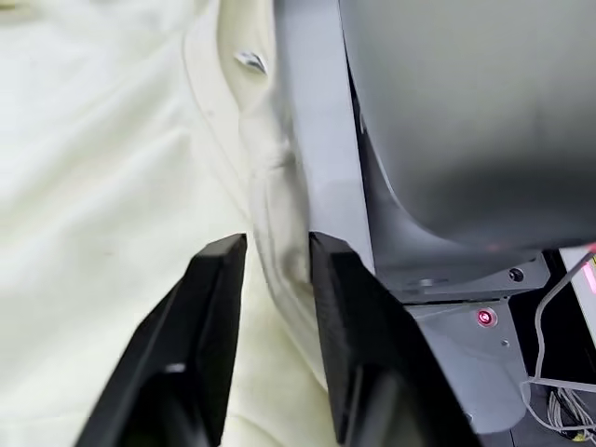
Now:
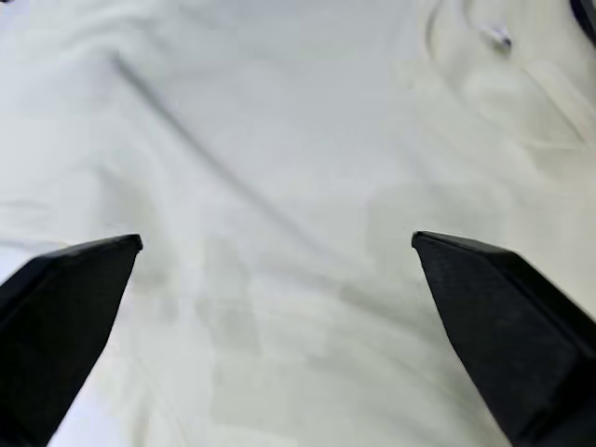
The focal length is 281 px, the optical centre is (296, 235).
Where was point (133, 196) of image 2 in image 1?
out of view
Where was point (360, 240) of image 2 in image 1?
hidden
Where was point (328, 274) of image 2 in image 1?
hidden
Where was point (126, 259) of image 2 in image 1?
on the gripper
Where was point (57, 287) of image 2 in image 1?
on the gripper
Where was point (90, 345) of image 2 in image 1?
on the gripper
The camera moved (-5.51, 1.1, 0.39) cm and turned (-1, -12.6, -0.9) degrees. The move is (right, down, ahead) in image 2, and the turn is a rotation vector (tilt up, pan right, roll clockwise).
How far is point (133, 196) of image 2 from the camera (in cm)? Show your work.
Same point in image 1: out of view, so can't triangulate
Estimated depth ≈ 19.1 cm
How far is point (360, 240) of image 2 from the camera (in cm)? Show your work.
Same point in image 1: hidden, so can't triangulate
Estimated depth ≈ 16.0 cm
